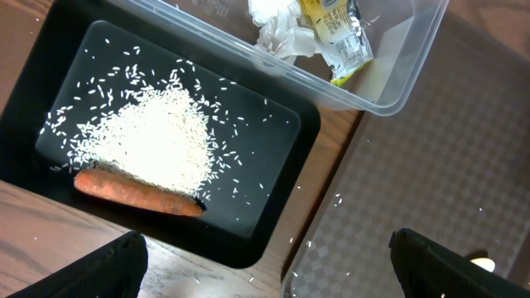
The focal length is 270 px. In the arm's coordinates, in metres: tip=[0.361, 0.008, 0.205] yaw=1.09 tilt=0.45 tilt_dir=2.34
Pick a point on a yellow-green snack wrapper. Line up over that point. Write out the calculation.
Yellow-green snack wrapper: pixel (336, 37)
Spot straight below the gripper: (237, 174)
Offset right in the image ≈ 0.100 m
Offset up in the image ≈ 0.147 m
Image right, in the arm's axes = (cos(yaw), sin(yaw)) = (cos(1.09), sin(1.09)) = (0.462, 0.887)
Image up, in the arm's axes = (-sin(yaw), cos(yaw)) = (-0.887, 0.462)
Move = offset right · image right + offset up · image up = 0.100 · (0.462, 0.887) + 0.147 · (-0.887, 0.462) = (-0.084, 0.157) m
New position = tip + move = (0.361, 0.008) + (-0.084, 0.157) = (0.277, 0.165) m
Distance to move = √((-0.084)² + 0.157²) = 0.178 m
Lined up already (within 0.02 m)? 0.178 ≥ 0.02, so no
